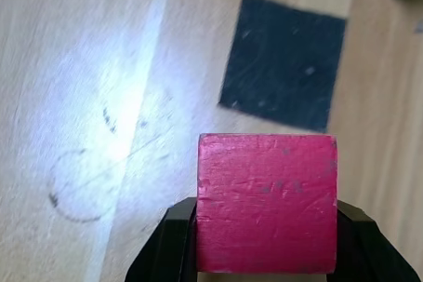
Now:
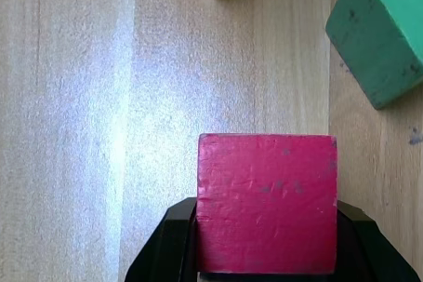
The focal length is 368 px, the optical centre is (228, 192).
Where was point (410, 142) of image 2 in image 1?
[415, 30]
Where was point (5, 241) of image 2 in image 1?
[40, 42]
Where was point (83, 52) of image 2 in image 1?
out of view
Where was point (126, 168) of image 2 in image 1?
[167, 1]
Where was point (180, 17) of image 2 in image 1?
out of view
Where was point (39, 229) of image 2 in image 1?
[75, 38]
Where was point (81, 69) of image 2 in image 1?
out of view
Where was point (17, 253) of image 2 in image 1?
[50, 55]
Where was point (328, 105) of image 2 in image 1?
out of view
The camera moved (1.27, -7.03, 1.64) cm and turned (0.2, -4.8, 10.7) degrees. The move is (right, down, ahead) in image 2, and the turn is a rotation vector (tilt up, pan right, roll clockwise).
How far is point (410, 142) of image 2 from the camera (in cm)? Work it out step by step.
In image 1: (415, 30)
Lens distortion: small
Without the rotation = (415, 30) rotated by (-0.2, 4.8, -10.7) degrees = (420, -12)
Disparity in y = -12 - 142 = -154 px
Pixels from centre = -12 - 192 = -204 px
Depth = (focal length · move down - pixels from centre · move ahead) / disparity = (368 · (-7.03) - (-204) · 1.64) / (-154) = (-2587.04 - (-334.56)) / (-154) = -2252.48 / (-154) = 14.6 cm
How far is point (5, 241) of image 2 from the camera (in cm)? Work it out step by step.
In image 1: (40, 42)
Lens distortion: small
Without the rotation = (40, 42) rotated by (-0.2, 4.8, -10.7) degrees = (54, 83)
Disparity in y = 83 - 241 = -158 px
Pixels from centre = 83 - 192 = -109 px
Depth = (focal length · move down - pixels from centre · move ahead) / disparity = (368 · (-7.03) - (-109) · 1.64) / (-158) = (-2587.04 - (-178.76)) / (-158) = -2408.28 / (-158) = 15.2 cm
